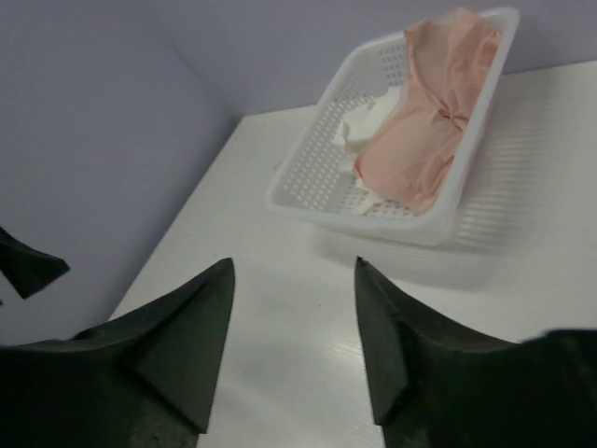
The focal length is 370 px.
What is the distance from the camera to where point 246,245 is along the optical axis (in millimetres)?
654

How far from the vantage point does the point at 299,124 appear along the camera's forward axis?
790mm

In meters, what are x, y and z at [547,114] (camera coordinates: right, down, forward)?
(0.309, -0.138, 0.466)

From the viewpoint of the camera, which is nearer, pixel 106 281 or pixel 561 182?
pixel 561 182

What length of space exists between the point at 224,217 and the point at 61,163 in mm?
339

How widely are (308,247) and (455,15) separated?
386mm

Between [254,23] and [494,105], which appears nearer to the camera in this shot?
[494,105]

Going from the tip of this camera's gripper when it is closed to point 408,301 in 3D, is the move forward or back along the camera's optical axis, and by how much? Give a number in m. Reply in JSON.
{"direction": "back", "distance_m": 0.050}

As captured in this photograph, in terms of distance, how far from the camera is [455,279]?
0.410 meters

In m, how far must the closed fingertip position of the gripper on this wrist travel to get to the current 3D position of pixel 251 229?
0.532

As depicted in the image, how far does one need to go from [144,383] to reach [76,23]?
0.885 metres

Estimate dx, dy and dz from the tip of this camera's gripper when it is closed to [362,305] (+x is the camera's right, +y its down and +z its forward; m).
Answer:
(0.026, 0.012, -0.017)

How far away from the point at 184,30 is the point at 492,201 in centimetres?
72.1

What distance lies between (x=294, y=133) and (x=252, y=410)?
537 mm

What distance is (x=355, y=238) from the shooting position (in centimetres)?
52.4

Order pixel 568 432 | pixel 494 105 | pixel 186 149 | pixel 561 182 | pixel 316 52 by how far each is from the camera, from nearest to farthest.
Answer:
pixel 568 432 → pixel 561 182 → pixel 494 105 → pixel 316 52 → pixel 186 149

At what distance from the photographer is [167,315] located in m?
0.088

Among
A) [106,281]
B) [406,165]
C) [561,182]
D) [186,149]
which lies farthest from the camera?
[186,149]

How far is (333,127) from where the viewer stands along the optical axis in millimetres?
583

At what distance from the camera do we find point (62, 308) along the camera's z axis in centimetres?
74.0

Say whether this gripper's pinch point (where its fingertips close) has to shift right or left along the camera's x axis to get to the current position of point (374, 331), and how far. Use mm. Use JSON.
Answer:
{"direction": "right", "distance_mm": 25}

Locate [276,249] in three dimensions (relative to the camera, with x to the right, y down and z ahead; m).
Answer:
(-0.048, 0.045, 0.604)

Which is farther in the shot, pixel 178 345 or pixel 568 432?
pixel 178 345

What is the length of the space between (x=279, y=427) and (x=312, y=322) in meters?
0.128

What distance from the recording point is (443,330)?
0.078 meters

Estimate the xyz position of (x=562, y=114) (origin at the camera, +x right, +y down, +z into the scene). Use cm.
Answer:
(32.1, -13.4, 45.3)

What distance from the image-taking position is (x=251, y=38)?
2.373 ft
